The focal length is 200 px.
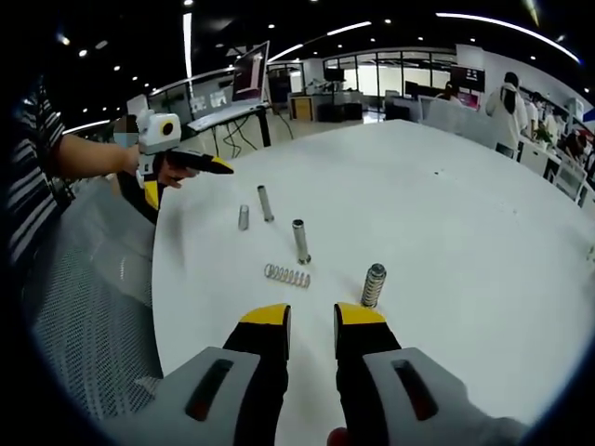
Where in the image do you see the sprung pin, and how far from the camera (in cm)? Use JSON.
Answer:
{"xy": [372, 285], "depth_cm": 14.7}

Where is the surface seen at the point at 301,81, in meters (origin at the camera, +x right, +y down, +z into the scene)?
(-0.098, -4.086, 4.728)

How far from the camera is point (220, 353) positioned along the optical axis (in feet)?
0.193

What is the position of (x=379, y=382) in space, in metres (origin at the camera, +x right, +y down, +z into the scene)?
(0.023, 0.050, 0.042)

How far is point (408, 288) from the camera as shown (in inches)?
7.11

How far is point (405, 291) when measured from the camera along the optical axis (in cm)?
17.9

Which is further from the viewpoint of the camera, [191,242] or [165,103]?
[165,103]

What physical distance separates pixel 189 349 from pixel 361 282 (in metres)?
0.199

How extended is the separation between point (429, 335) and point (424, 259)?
0.325 ft

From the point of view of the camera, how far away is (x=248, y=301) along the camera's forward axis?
19.3 centimetres

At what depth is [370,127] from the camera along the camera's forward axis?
0.767 metres

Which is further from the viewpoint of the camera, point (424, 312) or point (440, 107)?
point (440, 107)

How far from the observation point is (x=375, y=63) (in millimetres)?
3948

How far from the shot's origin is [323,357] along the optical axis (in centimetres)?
13.9

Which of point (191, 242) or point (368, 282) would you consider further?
point (191, 242)

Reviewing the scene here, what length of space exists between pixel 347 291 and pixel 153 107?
6042 mm

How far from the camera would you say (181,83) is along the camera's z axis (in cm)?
353.9

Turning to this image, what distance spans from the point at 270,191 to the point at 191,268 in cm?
21.0
